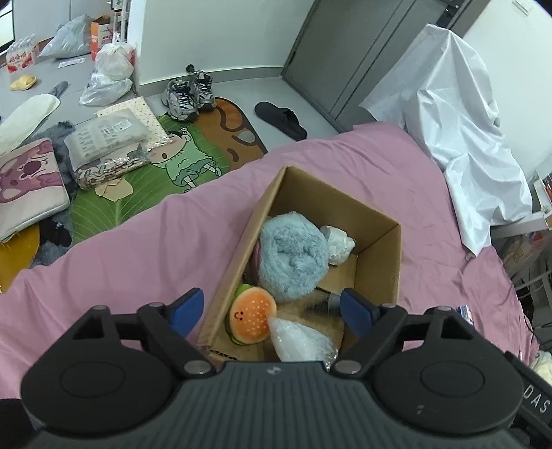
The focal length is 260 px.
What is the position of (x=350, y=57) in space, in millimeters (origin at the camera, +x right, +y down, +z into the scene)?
(401, -893, 1063)

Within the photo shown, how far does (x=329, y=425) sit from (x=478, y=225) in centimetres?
72.6

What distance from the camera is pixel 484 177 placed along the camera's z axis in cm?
56.7

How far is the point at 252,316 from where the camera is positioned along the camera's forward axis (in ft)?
0.775

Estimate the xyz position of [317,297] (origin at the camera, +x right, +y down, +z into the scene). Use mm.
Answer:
(54, 81, 301)

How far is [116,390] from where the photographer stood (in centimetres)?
4.4

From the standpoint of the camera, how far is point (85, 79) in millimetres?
916

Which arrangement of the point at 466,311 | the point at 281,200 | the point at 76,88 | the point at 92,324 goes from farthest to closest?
the point at 76,88, the point at 466,311, the point at 281,200, the point at 92,324

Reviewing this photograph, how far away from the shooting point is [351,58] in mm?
1062

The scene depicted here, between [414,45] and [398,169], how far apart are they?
442 millimetres

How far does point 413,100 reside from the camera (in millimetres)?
566

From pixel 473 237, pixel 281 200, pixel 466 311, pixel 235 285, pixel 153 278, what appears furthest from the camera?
pixel 473 237

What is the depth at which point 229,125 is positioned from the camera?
1.056 m

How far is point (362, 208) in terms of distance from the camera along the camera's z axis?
0.910ft

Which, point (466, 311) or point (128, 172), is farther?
point (128, 172)

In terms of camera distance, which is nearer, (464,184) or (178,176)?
(464,184)

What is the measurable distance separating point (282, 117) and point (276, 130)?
6.9 cm

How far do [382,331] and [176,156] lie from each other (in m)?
0.955

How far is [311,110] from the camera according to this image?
1350 millimetres

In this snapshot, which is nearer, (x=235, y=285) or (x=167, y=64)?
(x=235, y=285)

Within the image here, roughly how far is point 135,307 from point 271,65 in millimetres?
1559

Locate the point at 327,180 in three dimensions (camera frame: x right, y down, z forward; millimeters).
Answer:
(88, -81, 403)

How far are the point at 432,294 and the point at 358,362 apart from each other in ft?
1.295
